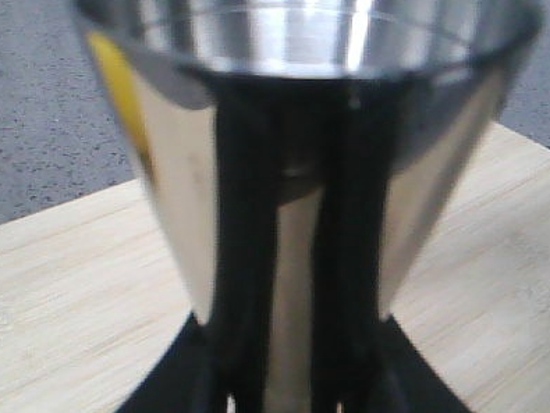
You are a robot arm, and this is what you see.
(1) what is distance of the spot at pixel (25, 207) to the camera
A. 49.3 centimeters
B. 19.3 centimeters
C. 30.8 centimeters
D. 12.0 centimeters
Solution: C
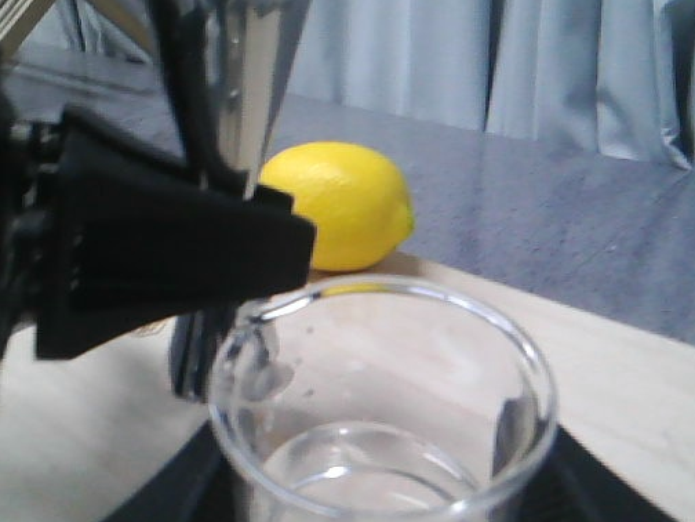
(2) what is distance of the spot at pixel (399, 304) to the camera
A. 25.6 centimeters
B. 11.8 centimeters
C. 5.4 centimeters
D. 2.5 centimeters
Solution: B
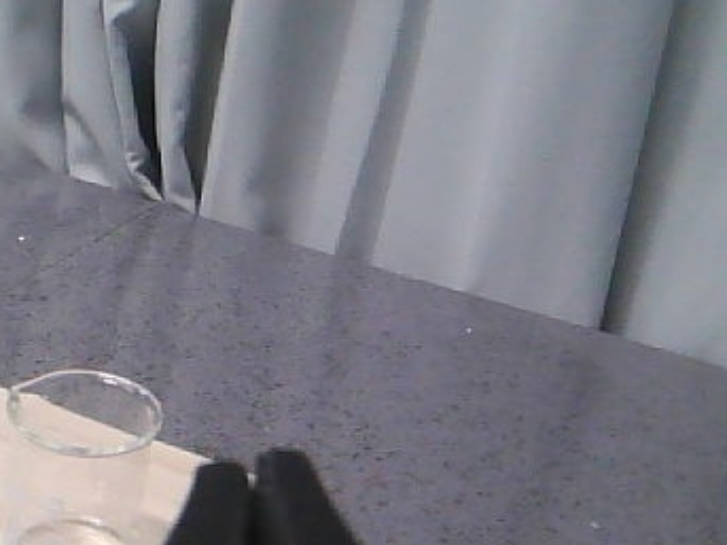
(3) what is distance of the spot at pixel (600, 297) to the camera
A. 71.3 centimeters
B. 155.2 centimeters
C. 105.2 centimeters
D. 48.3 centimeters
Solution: A
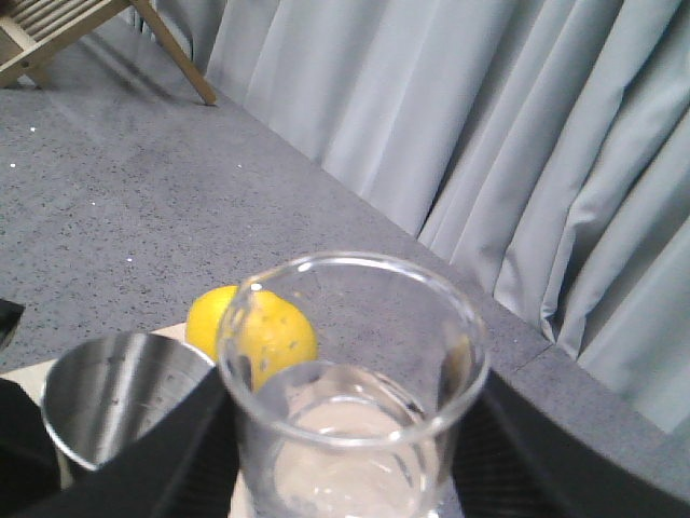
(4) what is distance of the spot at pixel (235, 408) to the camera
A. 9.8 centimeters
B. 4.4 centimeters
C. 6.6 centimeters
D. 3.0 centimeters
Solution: A
